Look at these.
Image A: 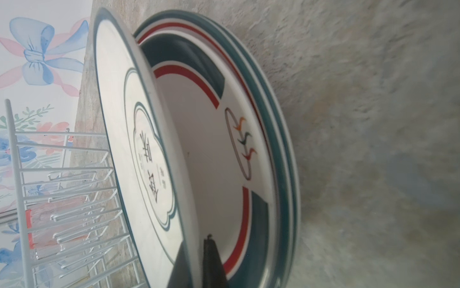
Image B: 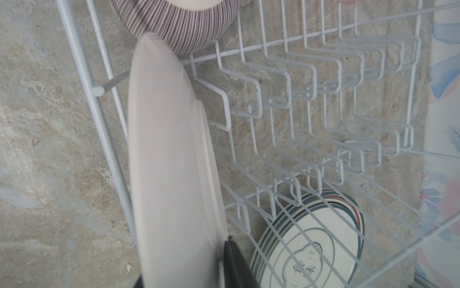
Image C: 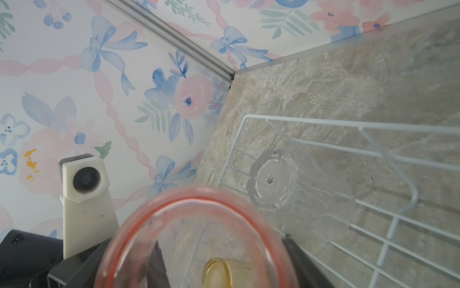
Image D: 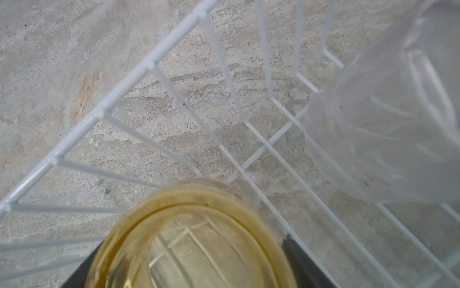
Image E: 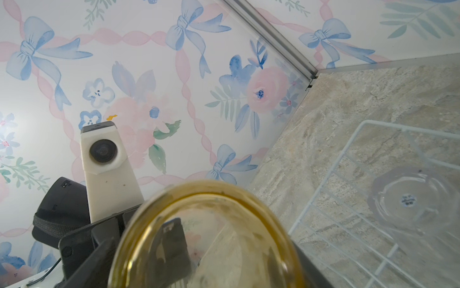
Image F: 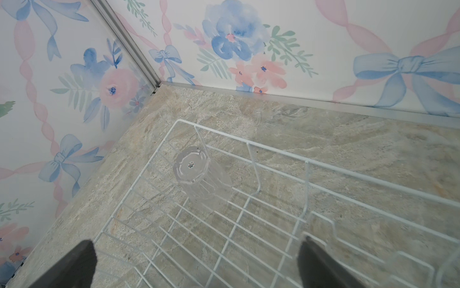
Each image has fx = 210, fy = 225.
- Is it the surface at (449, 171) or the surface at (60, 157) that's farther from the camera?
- The surface at (60, 157) is further away.
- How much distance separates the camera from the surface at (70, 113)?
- Maybe 568 millimetres.
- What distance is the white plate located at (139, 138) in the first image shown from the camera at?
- Maybe 148 millimetres.
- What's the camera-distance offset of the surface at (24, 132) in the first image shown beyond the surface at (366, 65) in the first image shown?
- 367 millimetres behind.
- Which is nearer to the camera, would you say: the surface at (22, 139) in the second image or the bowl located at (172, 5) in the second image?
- The bowl located at (172, 5) in the second image is nearer.
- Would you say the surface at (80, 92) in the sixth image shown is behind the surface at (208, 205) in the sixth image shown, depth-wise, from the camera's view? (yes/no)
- Yes
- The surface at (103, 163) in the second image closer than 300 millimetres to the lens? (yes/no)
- Yes
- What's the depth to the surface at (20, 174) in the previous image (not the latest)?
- The depth is 475 millimetres.
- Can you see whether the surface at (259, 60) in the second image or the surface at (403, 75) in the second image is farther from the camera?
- The farther one is the surface at (403, 75) in the second image.
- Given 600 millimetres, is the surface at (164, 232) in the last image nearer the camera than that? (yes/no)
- Yes
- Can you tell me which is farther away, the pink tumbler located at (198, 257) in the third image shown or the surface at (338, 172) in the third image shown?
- I'd go with the surface at (338, 172) in the third image shown.
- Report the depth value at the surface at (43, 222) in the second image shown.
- Approximately 176 millimetres.
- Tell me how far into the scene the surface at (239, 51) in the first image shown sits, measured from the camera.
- Its depth is about 91 millimetres.
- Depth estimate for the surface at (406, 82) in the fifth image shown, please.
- Estimated at 430 millimetres.
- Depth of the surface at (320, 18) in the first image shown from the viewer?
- Close to 98 millimetres.
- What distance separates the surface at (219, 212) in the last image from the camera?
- The surface at (219, 212) in the last image sits about 393 millimetres away.
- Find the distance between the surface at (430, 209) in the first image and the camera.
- Around 87 millimetres.
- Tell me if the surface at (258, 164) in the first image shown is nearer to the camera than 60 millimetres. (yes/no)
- No
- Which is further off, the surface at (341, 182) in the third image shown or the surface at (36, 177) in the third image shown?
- It's the surface at (36, 177) in the third image shown.
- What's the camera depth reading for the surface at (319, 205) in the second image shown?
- Roughly 304 millimetres from the viewpoint.
